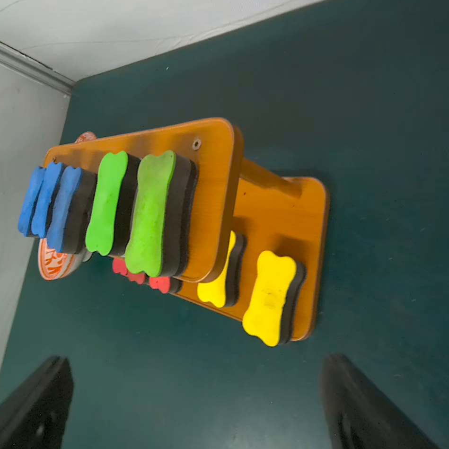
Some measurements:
What does the yellow eraser at (x=268, y=321) measure across?
A. 3.0 in
B. 1.4 in
Answer: B
How far is the yellow eraser at (x=268, y=321) from the blue eraser at (x=53, y=171)?
A. 5.7 in
B. 9.5 in
Answer: B
